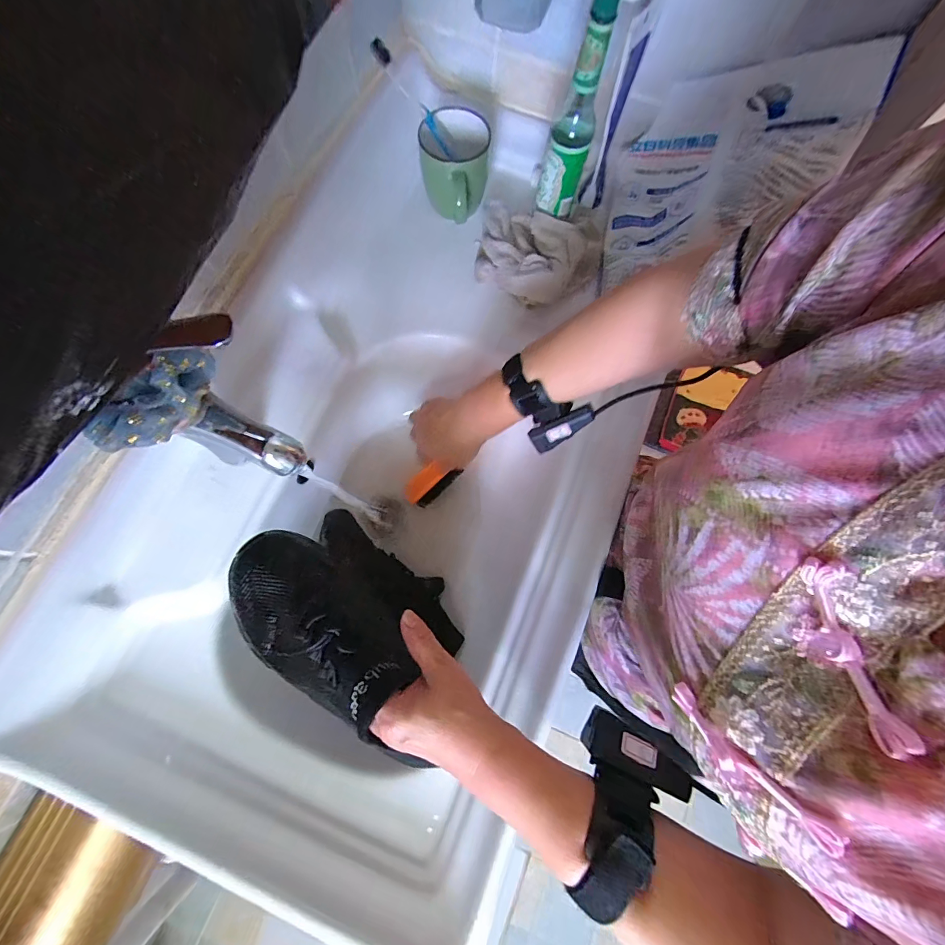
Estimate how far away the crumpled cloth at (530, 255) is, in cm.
51.4
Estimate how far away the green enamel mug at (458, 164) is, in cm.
50.0
